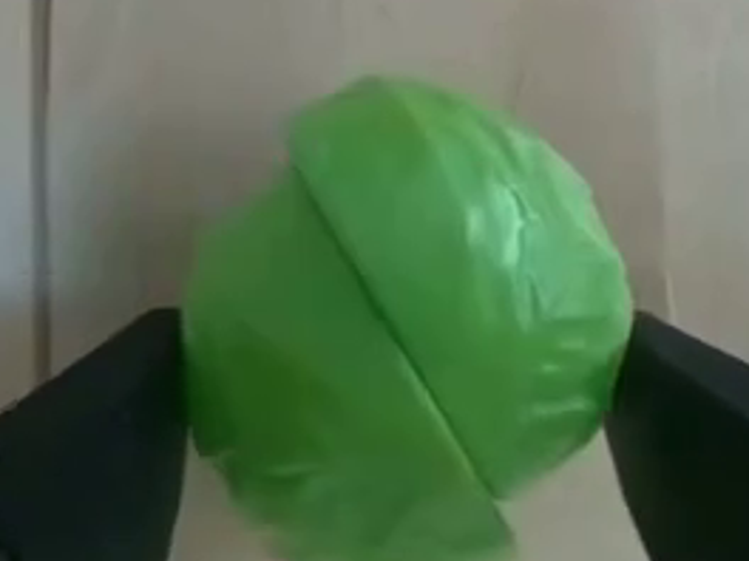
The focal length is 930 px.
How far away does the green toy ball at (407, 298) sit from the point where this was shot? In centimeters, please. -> Roughly 8.5cm from the viewpoint.
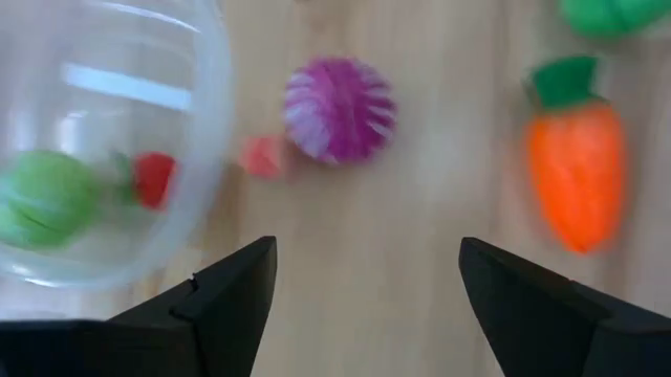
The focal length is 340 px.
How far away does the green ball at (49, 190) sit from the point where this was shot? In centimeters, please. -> Roughly 16.6cm from the viewpoint.
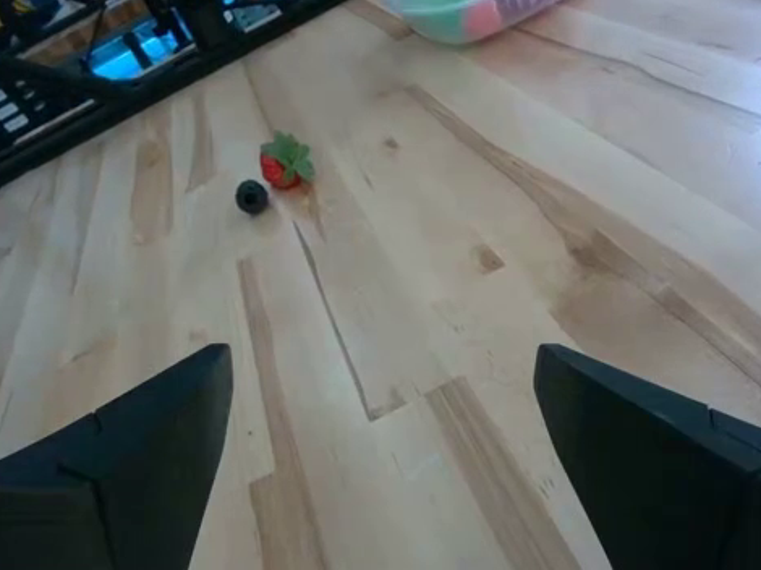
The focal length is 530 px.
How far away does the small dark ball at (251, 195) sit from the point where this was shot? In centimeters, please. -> Roughly 37.4cm from the viewpoint.
